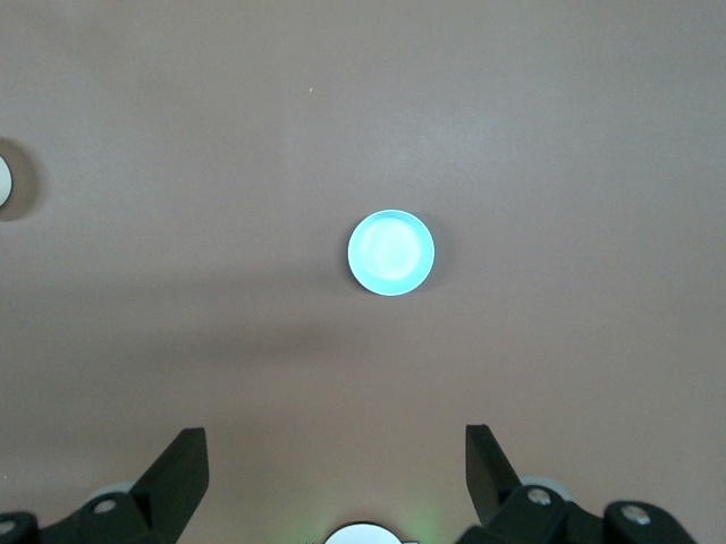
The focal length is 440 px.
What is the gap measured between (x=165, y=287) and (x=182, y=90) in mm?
287

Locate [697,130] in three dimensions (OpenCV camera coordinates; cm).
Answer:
(46.3, -20.0, 60.7)

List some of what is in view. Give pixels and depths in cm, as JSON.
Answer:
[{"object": "blue bowl", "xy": [390, 254], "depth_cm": 63.6}, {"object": "white bowl", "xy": [2, 181], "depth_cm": 61.5}]

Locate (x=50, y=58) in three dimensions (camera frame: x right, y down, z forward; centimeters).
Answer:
(-43.7, -29.9, 60.2)

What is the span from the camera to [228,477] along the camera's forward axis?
2.380ft

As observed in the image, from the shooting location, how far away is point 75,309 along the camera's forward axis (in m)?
0.673

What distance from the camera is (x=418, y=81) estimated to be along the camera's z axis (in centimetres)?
60.2

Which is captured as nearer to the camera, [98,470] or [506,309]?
[506,309]

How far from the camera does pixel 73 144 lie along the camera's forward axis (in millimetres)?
625

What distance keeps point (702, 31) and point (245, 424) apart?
0.867m

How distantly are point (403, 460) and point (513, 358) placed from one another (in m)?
0.244

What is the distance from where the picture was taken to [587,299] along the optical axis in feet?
2.154

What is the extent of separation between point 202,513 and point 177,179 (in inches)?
21.88

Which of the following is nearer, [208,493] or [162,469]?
[162,469]

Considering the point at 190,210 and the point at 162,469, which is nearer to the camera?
the point at 162,469

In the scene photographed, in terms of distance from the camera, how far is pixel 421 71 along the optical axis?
23.59 inches

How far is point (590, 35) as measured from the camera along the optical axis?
0.587 meters

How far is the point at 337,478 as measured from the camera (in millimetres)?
722
